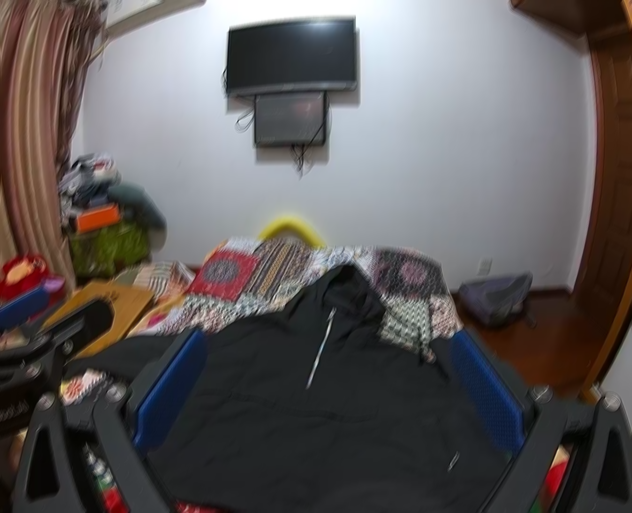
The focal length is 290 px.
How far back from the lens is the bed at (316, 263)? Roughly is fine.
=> 0.9 metres
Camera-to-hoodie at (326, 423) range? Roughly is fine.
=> 0.4 metres
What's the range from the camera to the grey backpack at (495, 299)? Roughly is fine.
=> 1.4 metres
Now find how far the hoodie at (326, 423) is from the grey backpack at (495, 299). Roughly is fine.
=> 1.4 metres
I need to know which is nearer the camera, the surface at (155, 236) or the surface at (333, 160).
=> the surface at (333, 160)
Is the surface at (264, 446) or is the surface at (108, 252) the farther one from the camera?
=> the surface at (108, 252)
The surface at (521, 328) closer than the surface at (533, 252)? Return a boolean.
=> true
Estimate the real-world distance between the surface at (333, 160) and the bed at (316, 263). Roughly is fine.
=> 0.9 metres
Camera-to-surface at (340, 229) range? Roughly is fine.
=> 1.7 metres
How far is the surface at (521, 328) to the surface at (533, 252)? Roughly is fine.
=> 0.6 metres
